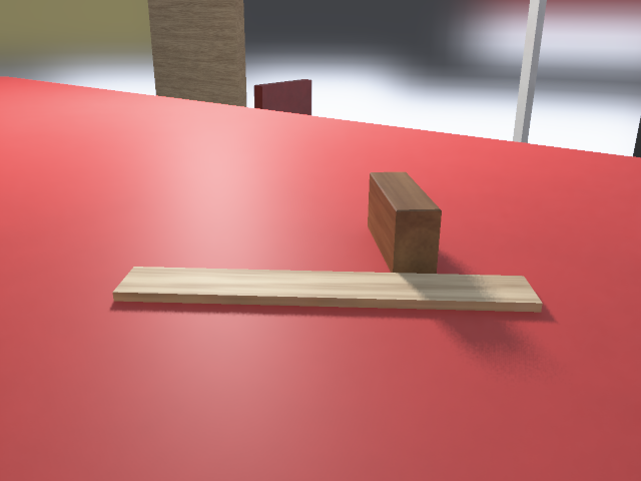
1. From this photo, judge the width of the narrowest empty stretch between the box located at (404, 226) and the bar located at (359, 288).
0.6 cm
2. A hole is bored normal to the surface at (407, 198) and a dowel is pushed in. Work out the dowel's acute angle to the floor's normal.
0 degrees
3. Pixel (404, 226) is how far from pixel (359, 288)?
4.5 cm
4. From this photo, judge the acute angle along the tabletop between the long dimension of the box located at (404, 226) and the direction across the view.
85 degrees
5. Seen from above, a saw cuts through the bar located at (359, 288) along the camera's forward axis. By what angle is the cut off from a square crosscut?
2 degrees
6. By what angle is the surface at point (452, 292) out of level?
0 degrees
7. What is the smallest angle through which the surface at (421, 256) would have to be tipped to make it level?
90 degrees
